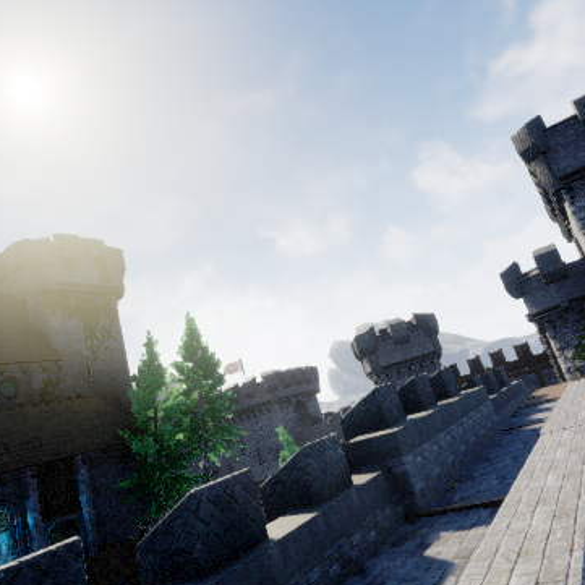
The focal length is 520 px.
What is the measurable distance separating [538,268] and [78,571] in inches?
1259

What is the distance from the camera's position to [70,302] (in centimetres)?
3558

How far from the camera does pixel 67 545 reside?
203 inches

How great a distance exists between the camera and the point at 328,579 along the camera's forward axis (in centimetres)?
805

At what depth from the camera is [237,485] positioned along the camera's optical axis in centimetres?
748

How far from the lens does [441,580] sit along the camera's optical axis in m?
7.29

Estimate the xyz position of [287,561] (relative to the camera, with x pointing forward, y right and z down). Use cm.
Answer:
(739, -8, 366)

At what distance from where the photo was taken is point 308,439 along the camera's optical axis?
190 ft

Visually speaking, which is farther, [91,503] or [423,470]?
[91,503]

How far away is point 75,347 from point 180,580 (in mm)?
31007

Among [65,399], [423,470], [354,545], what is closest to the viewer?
[354,545]

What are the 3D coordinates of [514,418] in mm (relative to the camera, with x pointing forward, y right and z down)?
(22053, 9071, 5102)

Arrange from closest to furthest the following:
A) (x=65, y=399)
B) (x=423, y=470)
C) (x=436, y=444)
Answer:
(x=423, y=470)
(x=436, y=444)
(x=65, y=399)

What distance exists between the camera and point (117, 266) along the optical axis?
3941cm

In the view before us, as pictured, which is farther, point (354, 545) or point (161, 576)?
point (354, 545)

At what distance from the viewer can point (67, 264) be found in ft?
117

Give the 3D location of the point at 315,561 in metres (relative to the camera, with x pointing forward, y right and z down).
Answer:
(7.93, 0.31, 3.92)

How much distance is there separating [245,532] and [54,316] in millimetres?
30870

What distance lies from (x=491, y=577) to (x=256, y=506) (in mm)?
4169

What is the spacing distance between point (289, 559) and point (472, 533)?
3315mm

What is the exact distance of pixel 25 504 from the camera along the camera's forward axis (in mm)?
25706

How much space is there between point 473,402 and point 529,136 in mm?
17308

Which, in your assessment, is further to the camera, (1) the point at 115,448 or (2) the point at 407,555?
(1) the point at 115,448
